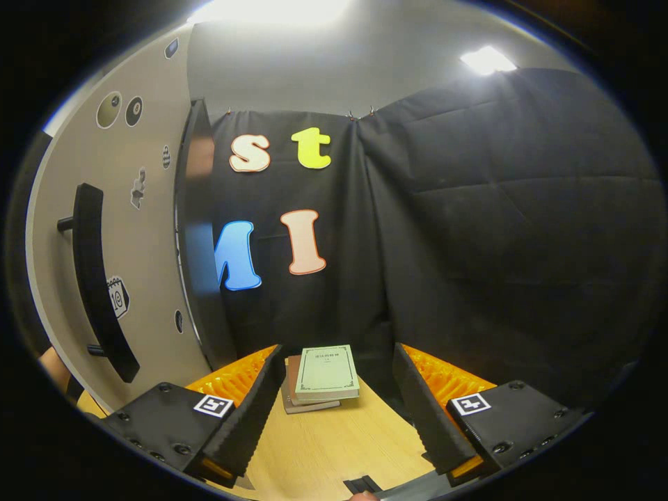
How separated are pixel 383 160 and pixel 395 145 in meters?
0.090

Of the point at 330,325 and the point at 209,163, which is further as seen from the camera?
the point at 330,325

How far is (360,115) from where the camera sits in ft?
3.539

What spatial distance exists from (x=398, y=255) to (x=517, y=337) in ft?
1.788

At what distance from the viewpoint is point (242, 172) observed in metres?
0.868

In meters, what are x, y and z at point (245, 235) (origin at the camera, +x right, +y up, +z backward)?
(-0.359, 0.070, -0.855)

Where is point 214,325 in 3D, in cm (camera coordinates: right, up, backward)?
(-28.7, -20.3, -44.9)

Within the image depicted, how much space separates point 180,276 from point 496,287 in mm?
787

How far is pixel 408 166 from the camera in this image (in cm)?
72.9

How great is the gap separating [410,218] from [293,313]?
0.634 metres

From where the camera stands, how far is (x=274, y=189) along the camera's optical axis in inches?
35.79

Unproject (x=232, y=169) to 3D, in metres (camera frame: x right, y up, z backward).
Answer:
(-0.453, 0.409, -0.853)

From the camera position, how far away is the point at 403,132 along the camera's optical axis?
74.2cm

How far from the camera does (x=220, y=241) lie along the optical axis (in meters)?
0.820

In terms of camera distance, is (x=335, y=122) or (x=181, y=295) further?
(x=335, y=122)

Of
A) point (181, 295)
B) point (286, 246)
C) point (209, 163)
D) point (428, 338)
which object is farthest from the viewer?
point (286, 246)

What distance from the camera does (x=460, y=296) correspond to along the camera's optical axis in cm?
62.6

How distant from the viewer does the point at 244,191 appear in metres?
0.868

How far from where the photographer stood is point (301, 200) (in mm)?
940

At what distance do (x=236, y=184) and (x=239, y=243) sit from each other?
295 millimetres

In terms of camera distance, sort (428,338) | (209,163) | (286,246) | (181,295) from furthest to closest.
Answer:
(286,246)
(428,338)
(209,163)
(181,295)

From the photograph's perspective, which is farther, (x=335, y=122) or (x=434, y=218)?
(x=335, y=122)

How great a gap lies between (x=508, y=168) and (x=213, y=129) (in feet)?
4.006
